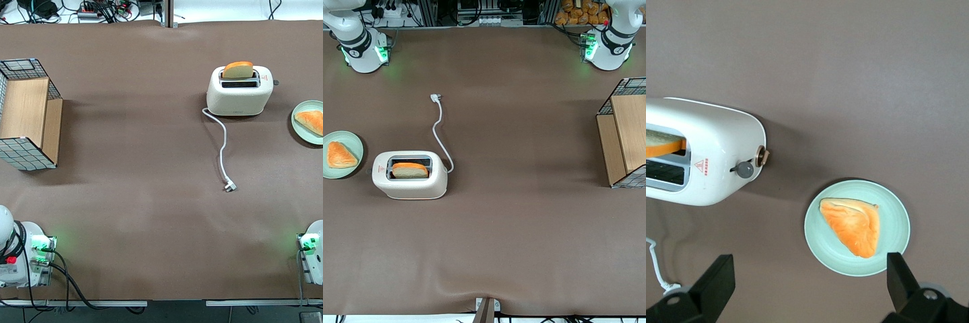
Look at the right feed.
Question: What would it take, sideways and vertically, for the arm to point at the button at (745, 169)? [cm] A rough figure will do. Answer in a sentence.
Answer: Move 11 cm left and 2 cm up.

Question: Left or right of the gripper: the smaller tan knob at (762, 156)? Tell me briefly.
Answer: My answer: left.

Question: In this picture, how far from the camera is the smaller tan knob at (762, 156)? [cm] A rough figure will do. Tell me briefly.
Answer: Depth: 45 cm.

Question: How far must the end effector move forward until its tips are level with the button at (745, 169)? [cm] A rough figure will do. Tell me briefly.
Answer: 20 cm forward.

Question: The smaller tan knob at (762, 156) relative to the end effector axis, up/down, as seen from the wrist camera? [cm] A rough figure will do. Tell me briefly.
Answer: Around 2 cm up, I think.

